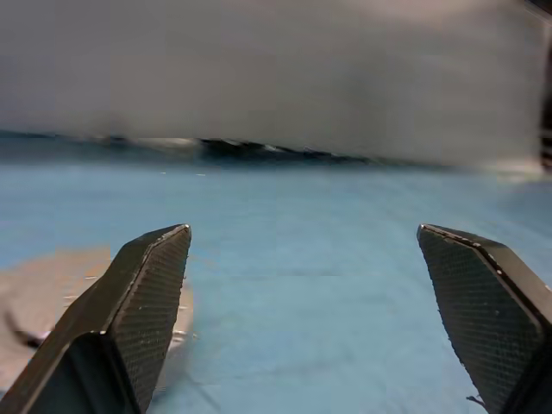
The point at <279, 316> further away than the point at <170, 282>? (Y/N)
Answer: Y.
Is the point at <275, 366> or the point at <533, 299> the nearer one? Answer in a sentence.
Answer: The nearer one is the point at <533, 299>.
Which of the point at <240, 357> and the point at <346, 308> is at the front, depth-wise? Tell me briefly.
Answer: Going with the point at <240, 357>.
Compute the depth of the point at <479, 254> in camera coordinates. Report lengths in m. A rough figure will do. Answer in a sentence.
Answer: Its depth is about 0.08 m.
